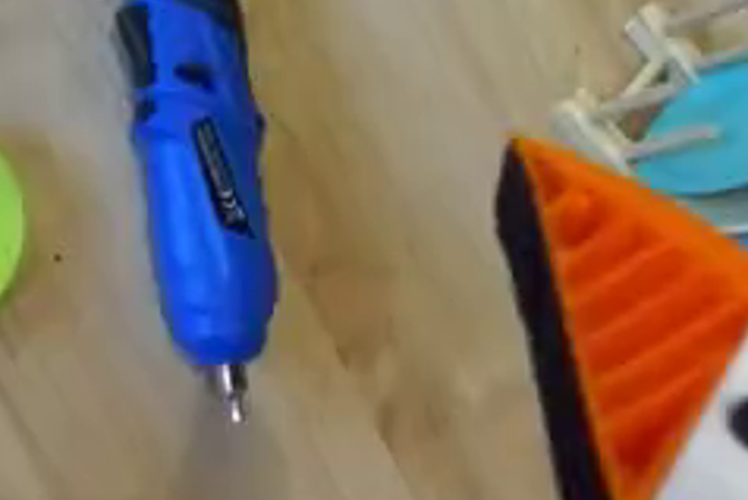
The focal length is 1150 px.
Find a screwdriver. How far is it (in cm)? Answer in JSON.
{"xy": [190, 114], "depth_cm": 45.8}
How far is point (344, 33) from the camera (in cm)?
53.7
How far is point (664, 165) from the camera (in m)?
0.53
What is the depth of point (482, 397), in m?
0.52
